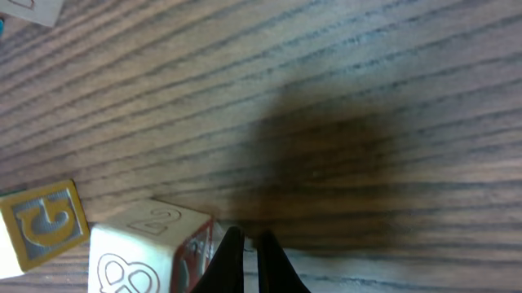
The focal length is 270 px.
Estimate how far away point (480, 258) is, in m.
0.085
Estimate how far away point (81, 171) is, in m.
0.121
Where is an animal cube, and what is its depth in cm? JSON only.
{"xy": [149, 257], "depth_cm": 8.0}
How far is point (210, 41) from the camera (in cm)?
9.9
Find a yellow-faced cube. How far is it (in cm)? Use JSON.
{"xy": [44, 228], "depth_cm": 10.5}
